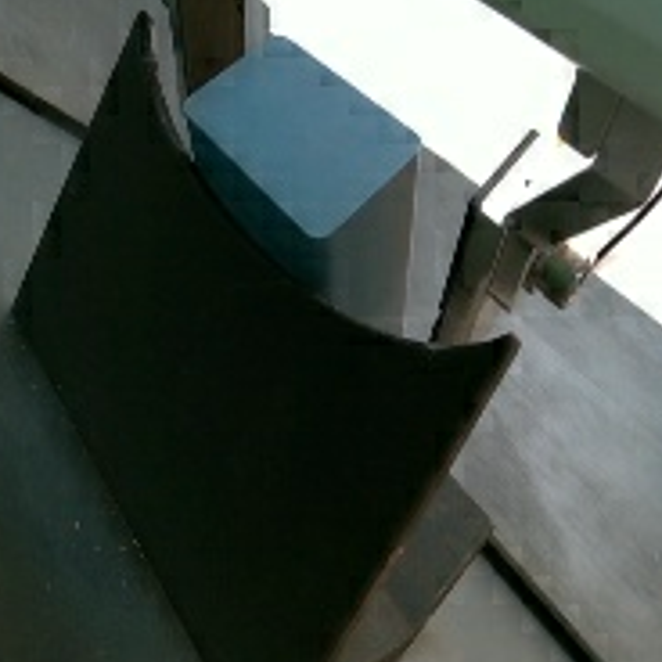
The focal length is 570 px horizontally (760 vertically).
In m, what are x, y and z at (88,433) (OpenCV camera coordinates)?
(-0.061, 0.019, 0.136)

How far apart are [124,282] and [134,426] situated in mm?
28

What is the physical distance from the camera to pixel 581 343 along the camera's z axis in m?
0.389

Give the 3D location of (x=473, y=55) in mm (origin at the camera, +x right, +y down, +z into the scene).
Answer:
(151, -222, 614)

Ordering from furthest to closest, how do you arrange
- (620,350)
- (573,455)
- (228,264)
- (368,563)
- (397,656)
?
(620,350)
(573,455)
(397,656)
(228,264)
(368,563)

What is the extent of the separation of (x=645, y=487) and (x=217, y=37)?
30.9 cm

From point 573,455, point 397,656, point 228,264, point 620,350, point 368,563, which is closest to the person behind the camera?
point 368,563

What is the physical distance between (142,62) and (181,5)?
22 mm

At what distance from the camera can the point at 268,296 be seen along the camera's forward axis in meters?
0.117

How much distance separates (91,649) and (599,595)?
275mm

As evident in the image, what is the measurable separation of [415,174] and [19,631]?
10.0cm

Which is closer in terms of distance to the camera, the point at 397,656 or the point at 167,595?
the point at 167,595

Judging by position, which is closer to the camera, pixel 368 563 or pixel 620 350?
pixel 368 563

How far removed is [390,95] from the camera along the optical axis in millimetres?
643

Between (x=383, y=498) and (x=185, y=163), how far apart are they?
2.94 inches

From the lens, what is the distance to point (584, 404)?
0.361 m

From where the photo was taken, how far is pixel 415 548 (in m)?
0.184

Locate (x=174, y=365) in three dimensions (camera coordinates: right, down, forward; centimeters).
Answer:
(-3.6, 0.6, 12.6)

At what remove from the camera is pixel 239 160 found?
0.399 feet

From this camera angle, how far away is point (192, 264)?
0.127m

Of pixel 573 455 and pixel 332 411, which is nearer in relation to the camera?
pixel 332 411

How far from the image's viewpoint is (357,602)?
0.102 metres

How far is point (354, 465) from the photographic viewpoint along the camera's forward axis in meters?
0.104
